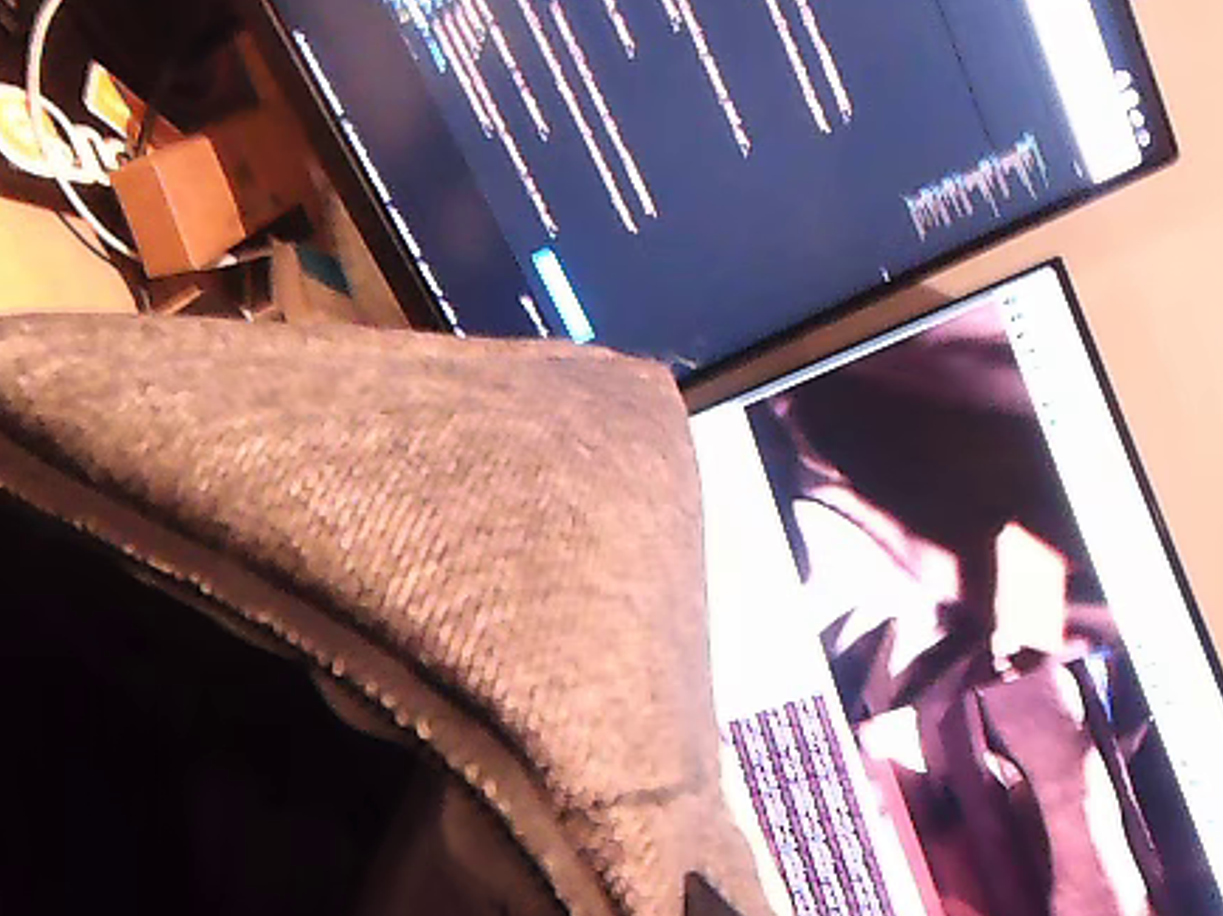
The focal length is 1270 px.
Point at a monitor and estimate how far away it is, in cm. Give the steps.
Pixel: (677, 162)
Edge pixels: (336, 171), (1139, 171)
Size in pixels = 1139 - 336 = 803 px
True size ~ 38.0 cm
Distance from the camera = focal length * true size / size in pixels = 1270 * 38.0 / 803 = 60.1 cm
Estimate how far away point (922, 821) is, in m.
0.601
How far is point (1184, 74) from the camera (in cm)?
62.8
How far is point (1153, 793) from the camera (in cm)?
57.0
